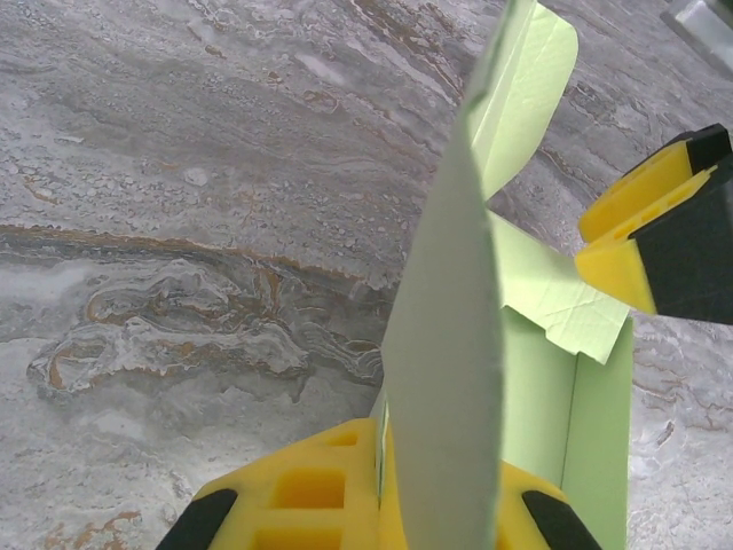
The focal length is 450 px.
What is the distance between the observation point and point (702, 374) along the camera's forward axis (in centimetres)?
33.2

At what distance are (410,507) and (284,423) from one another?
0.144 meters

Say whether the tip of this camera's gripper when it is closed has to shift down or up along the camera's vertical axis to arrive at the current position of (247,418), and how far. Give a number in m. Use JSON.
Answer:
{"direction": "down", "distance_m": 0.025}

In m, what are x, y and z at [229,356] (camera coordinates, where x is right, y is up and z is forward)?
(-0.061, -0.035, 0.193)

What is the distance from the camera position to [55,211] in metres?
0.184

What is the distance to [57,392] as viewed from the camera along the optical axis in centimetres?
16.3

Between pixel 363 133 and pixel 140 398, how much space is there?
18.8cm

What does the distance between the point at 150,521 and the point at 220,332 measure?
0.243 ft

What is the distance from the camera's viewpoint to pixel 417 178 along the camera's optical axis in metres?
0.280

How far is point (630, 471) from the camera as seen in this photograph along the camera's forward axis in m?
0.267

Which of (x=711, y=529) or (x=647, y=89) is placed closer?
(x=711, y=529)

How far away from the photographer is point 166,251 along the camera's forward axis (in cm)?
19.8

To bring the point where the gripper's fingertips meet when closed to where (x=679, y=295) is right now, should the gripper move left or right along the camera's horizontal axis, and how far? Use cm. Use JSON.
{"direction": "right", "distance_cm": 12.0}

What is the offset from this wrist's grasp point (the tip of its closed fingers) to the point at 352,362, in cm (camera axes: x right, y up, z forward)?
(-1.1, -0.7, 12.4)

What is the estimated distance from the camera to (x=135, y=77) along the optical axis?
0.730ft

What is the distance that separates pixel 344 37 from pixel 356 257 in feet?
0.529

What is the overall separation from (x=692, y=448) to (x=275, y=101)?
34.7 centimetres

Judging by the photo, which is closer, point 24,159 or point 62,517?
point 62,517

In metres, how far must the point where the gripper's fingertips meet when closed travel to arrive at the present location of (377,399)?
0.123

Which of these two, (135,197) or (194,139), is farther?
(194,139)

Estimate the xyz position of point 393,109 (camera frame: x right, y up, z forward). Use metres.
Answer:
(0.014, 0.108, 0.293)

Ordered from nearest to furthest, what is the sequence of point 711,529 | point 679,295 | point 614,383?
1. point 679,295
2. point 614,383
3. point 711,529

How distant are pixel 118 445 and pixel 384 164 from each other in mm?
197

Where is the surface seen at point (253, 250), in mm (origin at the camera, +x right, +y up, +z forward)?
(-57, 12, 216)

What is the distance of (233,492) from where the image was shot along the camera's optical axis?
2.46 inches

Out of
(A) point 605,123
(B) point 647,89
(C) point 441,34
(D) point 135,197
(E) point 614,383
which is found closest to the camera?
(D) point 135,197

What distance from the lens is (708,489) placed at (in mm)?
290
